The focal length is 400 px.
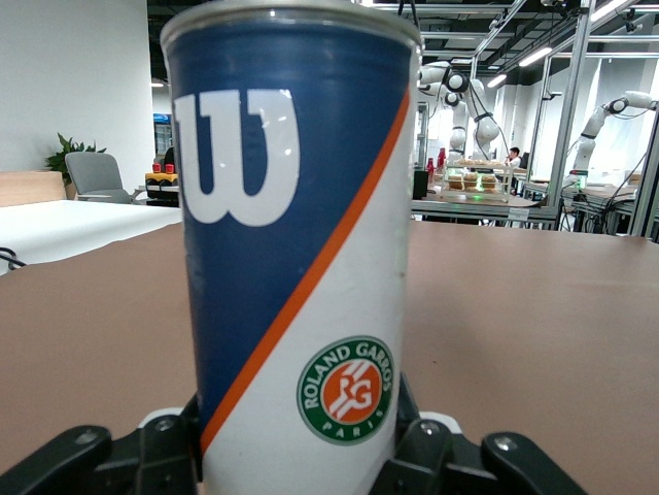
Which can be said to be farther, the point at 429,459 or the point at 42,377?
the point at 42,377

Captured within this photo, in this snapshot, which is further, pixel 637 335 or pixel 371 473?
pixel 637 335

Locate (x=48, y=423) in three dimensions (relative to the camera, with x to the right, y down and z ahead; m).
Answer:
(-0.183, 0.110, 0.255)

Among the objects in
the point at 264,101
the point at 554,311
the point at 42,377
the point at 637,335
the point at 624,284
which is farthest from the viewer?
the point at 624,284

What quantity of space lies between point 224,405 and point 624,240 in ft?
3.83

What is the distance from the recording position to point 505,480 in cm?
9.5

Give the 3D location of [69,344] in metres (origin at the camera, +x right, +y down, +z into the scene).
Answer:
(-0.237, 0.083, 0.355)

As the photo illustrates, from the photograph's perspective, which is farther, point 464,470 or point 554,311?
point 554,311

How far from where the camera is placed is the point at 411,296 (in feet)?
1.71

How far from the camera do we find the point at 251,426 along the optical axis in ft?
0.34

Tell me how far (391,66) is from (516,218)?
178.8cm

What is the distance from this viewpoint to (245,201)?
92 millimetres

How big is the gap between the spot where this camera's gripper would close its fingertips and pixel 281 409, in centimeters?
6.7

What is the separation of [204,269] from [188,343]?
29.8 cm

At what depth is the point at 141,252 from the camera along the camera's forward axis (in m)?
0.68

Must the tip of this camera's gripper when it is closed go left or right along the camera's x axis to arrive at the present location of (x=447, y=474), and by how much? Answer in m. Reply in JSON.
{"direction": "right", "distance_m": 0.040}

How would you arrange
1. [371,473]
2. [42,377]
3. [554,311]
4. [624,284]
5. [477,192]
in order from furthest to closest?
[477,192], [624,284], [554,311], [42,377], [371,473]

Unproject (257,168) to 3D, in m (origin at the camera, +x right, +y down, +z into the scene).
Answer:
(-0.017, -0.019, 0.089)

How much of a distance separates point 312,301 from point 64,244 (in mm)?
778

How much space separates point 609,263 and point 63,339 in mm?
863

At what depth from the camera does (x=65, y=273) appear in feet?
1.80

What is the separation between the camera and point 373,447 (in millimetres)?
111

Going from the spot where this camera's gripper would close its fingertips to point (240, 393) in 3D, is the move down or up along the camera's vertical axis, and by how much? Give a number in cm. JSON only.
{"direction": "up", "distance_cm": 2.6}

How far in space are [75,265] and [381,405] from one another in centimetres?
62.0

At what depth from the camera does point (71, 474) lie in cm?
9.3

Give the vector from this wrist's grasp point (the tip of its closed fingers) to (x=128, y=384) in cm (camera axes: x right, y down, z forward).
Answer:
(-14.6, 3.8, 13.8)

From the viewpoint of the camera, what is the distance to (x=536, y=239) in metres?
0.95
